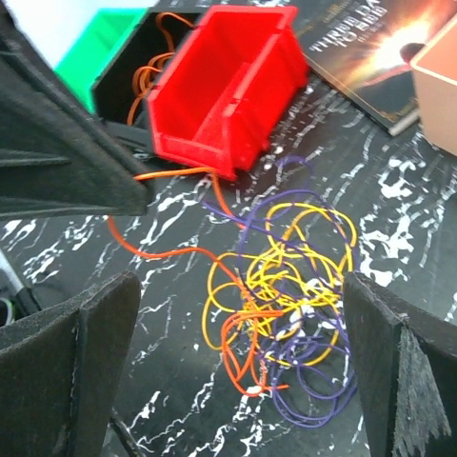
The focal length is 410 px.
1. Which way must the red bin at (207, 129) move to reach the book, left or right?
right
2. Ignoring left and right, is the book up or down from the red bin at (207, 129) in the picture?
up
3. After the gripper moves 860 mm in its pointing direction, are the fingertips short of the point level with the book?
no
